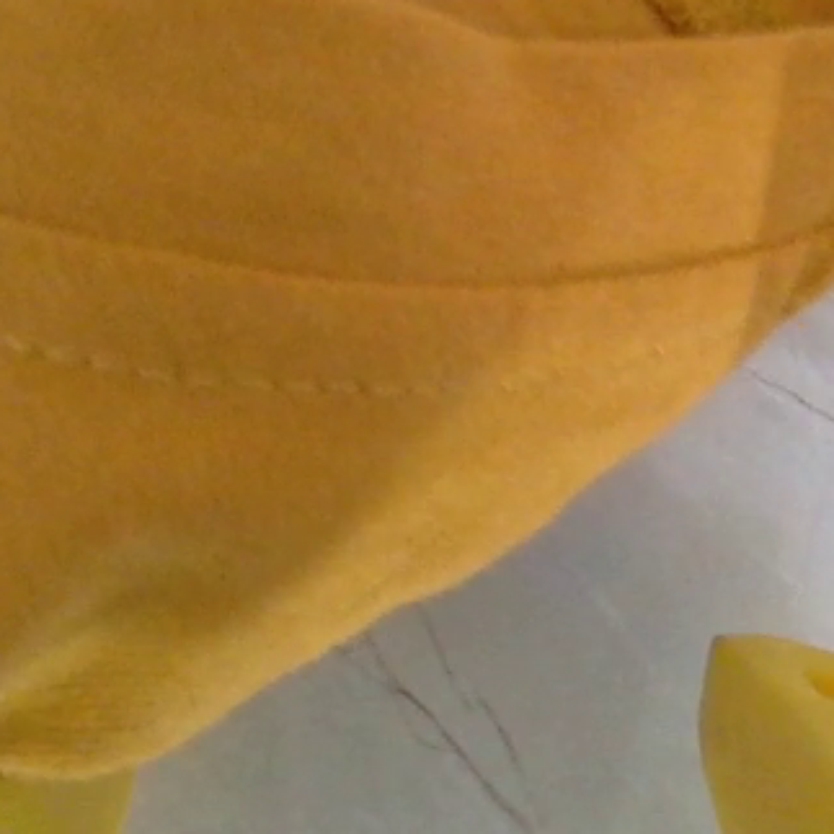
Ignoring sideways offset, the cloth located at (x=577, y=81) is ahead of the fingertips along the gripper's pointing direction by 1.0 centimeters.
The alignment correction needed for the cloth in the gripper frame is 1.2 centimeters right and 5.3 centimeters up.
